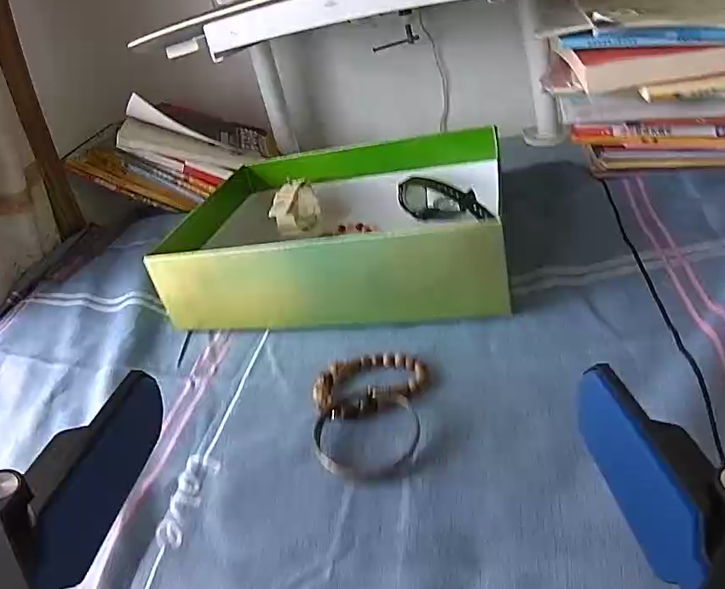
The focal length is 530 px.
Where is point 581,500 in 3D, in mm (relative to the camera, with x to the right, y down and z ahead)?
(102, 101, 222)

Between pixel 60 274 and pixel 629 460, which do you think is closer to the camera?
pixel 629 460

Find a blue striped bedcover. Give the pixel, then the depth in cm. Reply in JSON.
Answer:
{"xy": [551, 525], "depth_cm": 21.5}

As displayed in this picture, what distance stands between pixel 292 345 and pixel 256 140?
41.1cm

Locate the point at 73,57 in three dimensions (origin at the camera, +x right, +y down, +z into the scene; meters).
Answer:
(-0.450, -0.349, 0.658)

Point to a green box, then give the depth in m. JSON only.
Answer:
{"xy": [330, 283], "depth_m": 0.365}

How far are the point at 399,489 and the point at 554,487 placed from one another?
3.05 inches

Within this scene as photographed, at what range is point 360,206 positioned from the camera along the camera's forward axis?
1.733ft

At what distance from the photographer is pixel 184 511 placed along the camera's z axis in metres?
0.27

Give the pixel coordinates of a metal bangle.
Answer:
(368, 444)

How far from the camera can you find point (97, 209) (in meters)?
0.70

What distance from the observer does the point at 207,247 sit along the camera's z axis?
48.0 centimetres

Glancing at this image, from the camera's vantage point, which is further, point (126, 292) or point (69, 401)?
point (126, 292)

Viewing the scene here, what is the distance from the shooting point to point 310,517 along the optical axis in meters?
0.26

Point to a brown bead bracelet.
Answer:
(372, 382)

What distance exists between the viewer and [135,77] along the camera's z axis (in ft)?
2.41

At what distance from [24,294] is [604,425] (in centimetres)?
68.5

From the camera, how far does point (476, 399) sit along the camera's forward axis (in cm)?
29.8

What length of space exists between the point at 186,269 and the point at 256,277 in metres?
0.06

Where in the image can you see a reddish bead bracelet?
(355,229)

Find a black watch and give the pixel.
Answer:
(438, 199)

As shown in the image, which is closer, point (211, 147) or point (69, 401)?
point (69, 401)

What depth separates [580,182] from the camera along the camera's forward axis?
47.0 cm
